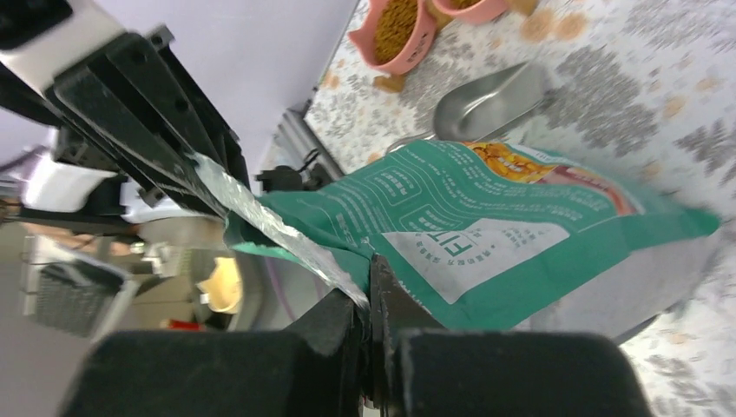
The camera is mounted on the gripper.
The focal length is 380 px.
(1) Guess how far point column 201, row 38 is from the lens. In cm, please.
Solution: I'd say 70 centimetres.
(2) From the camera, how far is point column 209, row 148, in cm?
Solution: Looks like 22 centimetres.
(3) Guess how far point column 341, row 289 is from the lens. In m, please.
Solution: That's 0.10 metres.
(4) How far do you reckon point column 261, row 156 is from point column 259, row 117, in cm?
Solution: Roughly 11 centimetres.
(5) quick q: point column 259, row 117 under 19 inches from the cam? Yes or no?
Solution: No
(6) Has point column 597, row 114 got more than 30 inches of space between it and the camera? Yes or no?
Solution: No
